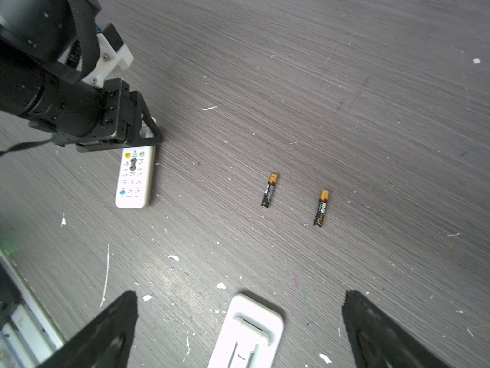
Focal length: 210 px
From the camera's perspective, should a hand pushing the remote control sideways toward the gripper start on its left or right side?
left

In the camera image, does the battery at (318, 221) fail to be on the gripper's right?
no

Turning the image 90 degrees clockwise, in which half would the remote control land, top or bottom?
top

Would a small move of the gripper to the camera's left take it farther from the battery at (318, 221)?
yes

